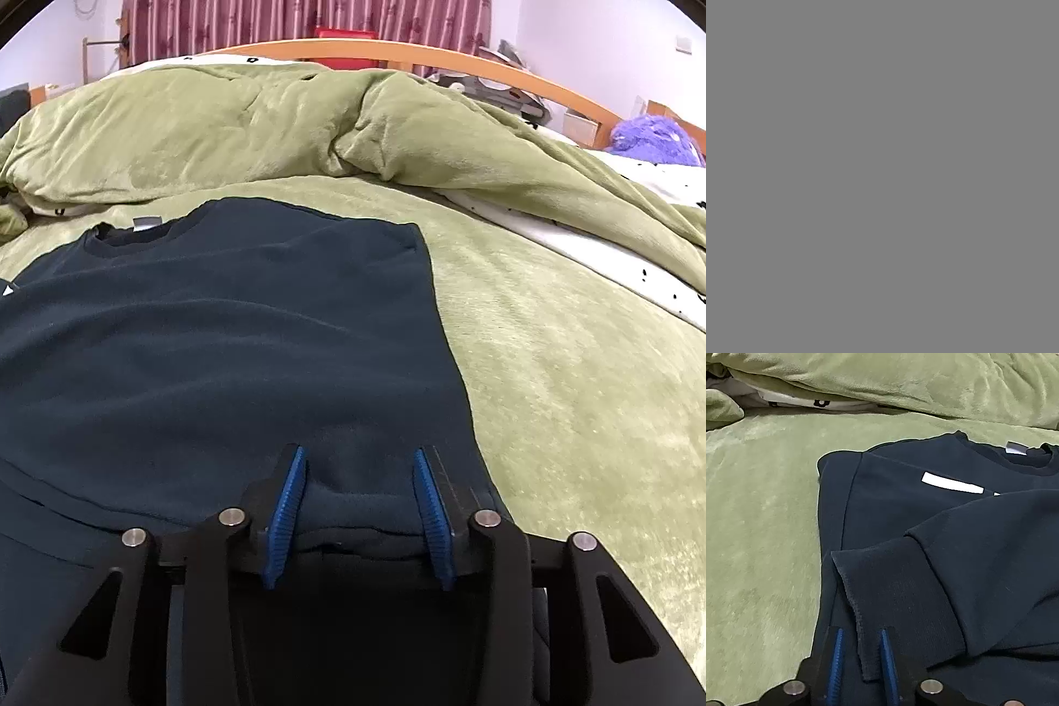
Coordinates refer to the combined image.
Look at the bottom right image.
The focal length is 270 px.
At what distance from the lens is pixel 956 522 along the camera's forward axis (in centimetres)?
17.8

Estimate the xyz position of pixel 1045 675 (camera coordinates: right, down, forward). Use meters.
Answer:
(0.105, 0.085, 0.130)

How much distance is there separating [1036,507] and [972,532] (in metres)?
0.074

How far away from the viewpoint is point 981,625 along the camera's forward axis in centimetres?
13.6

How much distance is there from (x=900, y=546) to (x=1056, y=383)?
1.721 ft

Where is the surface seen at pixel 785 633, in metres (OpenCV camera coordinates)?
(-0.064, 0.067, 0.162)

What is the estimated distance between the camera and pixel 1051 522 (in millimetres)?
197

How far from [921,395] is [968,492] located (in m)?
0.256

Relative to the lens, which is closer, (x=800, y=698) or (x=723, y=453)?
(x=800, y=698)

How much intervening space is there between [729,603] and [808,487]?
0.144 metres

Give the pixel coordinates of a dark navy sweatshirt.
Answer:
[1021,577]

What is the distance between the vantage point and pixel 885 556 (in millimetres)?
162

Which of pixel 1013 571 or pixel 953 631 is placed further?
pixel 1013 571

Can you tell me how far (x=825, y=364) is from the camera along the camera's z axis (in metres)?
0.379

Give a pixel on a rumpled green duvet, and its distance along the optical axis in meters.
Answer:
(866, 355), 0.390 meters

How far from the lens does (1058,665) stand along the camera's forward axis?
0.134 meters

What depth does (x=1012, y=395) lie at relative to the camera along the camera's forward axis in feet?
1.408

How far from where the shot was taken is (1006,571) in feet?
0.522
